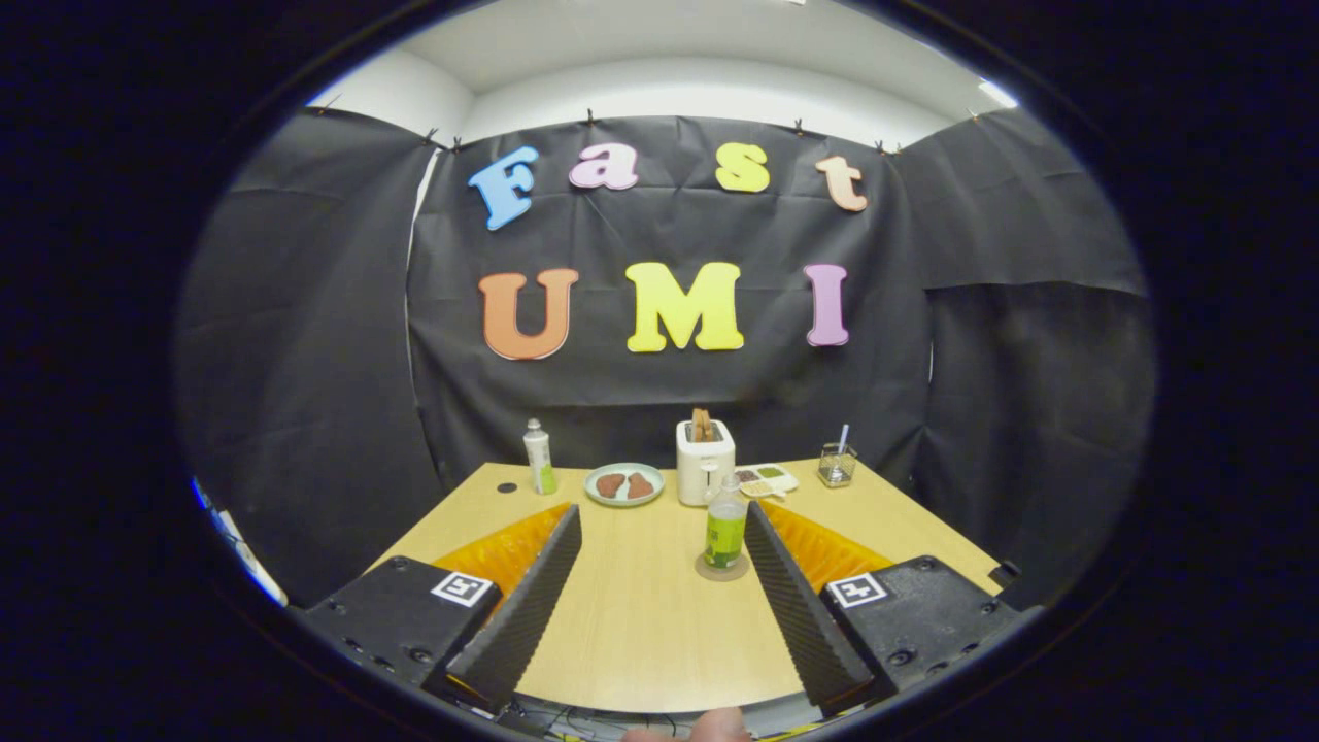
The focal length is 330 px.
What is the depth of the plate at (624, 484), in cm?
79.4
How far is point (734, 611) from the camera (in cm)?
34.6
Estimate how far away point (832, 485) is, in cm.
72.2
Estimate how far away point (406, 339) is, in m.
0.821
